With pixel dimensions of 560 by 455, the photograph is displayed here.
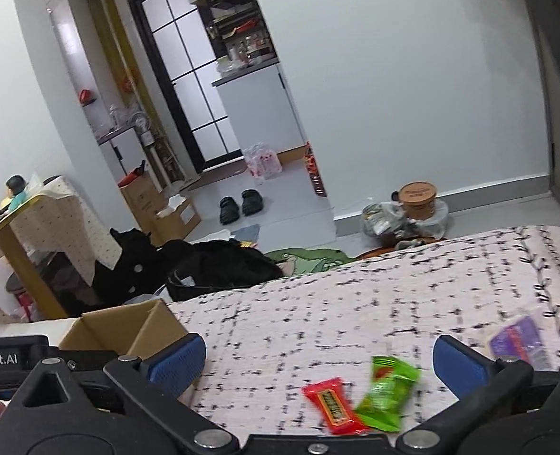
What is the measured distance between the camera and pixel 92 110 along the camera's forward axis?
268.7cm

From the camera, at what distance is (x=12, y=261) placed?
0.928 m

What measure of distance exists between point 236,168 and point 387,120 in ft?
6.458

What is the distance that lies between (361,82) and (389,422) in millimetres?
1156

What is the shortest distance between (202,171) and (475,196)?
103.38 inches

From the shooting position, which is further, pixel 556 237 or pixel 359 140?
pixel 359 140

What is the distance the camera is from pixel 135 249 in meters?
1.506

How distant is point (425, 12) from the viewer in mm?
960

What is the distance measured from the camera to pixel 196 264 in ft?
3.843

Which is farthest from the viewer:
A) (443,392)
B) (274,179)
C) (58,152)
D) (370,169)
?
(274,179)

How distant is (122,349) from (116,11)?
3466 millimetres

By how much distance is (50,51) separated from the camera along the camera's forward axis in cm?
143.1

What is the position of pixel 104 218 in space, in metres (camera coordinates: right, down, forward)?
(-0.920, -0.056, 1.704)

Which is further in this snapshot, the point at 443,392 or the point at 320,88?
the point at 320,88

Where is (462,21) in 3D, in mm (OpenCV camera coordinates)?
(589, -713, 937)

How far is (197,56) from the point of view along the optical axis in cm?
282.2

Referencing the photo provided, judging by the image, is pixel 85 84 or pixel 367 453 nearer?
pixel 367 453

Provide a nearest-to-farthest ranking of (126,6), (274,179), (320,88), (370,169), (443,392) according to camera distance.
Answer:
(443,392) < (320,88) < (370,169) < (274,179) < (126,6)

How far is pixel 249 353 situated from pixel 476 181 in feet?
3.916

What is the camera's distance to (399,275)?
368 millimetres

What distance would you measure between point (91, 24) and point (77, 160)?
206.9 centimetres

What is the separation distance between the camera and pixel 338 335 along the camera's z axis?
336 mm

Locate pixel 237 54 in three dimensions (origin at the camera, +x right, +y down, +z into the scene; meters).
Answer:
(-0.348, -1.327, 2.504)
